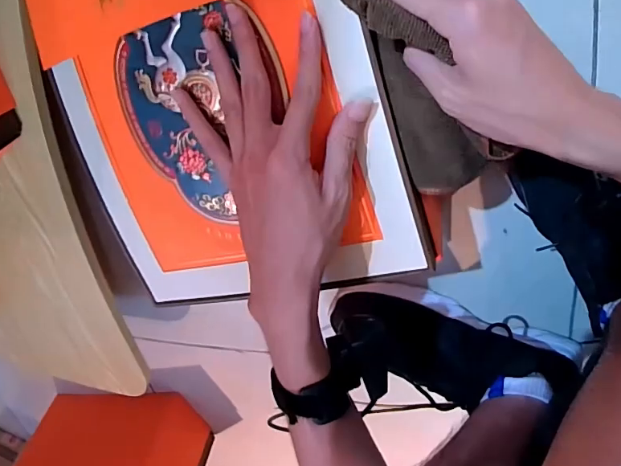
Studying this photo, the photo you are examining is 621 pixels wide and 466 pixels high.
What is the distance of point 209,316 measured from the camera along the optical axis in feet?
2.003

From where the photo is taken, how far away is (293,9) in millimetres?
291

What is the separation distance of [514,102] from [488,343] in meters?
0.288

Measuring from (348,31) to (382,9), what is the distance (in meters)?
0.049

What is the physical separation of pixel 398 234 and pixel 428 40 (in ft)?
0.512

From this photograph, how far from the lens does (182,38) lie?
32.0 centimetres

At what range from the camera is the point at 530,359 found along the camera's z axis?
1.382 ft

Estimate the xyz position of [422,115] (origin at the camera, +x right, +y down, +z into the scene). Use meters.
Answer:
(0.070, -0.075, 0.302)

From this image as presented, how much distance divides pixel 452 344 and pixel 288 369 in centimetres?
19.9

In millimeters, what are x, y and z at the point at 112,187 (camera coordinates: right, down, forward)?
(-173, -31, 402)

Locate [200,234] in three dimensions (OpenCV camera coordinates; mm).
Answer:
(-92, 4, 405)

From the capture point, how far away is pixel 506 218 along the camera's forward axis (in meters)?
0.448

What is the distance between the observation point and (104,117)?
36.7cm

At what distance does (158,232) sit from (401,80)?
24.2 cm

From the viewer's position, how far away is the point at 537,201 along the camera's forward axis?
375 millimetres

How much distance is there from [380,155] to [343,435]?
0.213 m

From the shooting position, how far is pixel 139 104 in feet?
1.159

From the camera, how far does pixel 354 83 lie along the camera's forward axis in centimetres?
30.3
